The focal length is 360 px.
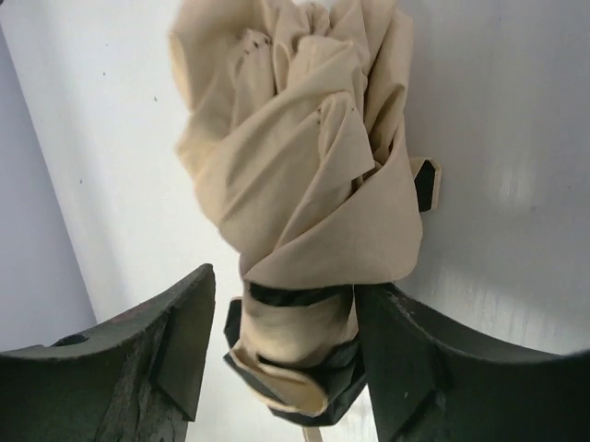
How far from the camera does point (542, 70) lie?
0.343 ft

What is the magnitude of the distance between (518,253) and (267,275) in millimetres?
88

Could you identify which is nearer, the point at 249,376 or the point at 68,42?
the point at 249,376

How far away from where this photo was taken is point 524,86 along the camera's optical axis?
0.357ft

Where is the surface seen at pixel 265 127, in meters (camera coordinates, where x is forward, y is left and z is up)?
(0.103, 0.008, 0.027)

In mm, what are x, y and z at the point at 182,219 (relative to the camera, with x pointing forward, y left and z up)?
(313, 98, 4)

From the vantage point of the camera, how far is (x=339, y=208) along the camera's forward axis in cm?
10.5

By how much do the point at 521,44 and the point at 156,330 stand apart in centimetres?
12.9

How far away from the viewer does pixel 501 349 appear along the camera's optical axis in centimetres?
6.9

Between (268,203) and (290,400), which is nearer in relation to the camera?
(268,203)

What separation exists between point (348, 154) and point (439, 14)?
0.206ft

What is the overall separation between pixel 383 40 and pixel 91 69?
0.35 metres

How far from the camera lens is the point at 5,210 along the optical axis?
0.68 metres

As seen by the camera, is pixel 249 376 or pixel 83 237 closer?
pixel 249 376

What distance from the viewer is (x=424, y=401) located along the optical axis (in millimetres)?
76

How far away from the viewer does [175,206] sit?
0.31 m

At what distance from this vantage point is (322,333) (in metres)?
0.13
